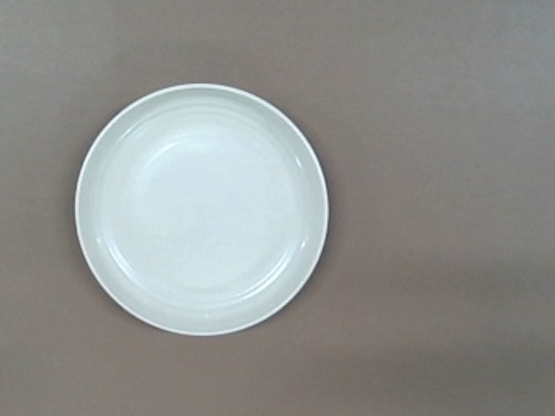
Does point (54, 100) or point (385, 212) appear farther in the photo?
point (385, 212)

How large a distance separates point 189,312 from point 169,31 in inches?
8.74

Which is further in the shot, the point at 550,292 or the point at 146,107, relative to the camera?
the point at 550,292

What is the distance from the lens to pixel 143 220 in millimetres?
509

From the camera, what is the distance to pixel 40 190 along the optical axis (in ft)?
1.66

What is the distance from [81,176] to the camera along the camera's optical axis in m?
0.48

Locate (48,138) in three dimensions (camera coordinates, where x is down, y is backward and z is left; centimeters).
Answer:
(-5.5, -50.1, 18.3)

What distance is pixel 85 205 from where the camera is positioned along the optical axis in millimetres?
491

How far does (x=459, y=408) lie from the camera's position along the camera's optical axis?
0.56 m

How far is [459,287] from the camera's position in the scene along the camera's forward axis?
0.54 meters

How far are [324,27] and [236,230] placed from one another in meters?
0.17

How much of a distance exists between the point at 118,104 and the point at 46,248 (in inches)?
5.20

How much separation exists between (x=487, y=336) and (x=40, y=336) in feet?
1.26

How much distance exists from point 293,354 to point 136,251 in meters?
0.16

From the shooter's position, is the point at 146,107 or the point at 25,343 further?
the point at 25,343

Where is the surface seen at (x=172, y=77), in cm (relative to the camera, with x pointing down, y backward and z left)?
(-10.1, -50.4, 8.3)

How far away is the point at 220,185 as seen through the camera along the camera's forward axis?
1.680ft

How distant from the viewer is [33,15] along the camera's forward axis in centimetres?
48.9

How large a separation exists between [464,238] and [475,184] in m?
0.04

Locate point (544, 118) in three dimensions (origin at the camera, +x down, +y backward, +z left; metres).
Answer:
(-0.070, -0.531, -0.212)

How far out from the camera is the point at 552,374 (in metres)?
0.56
